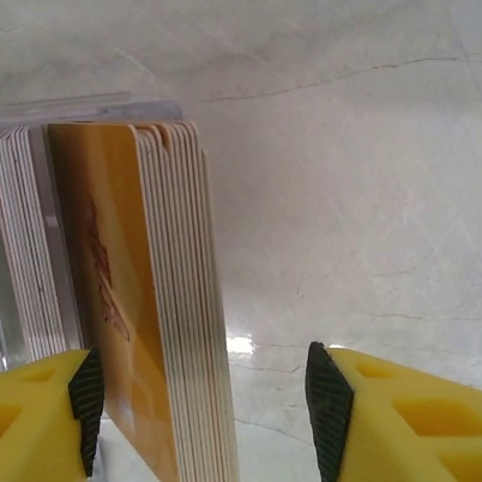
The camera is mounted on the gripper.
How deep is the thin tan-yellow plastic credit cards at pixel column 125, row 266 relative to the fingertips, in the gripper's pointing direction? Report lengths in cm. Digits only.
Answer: 1.3
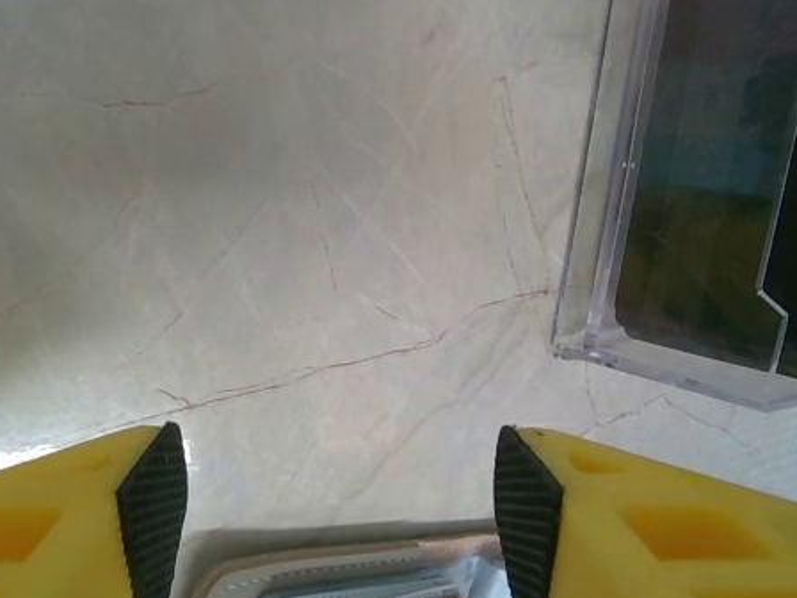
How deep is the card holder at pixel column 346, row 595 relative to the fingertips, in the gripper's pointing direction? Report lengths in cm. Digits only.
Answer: 2.5
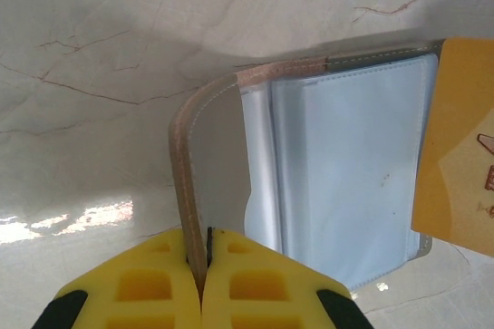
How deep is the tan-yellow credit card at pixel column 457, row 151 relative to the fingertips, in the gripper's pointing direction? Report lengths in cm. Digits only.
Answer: 5.1
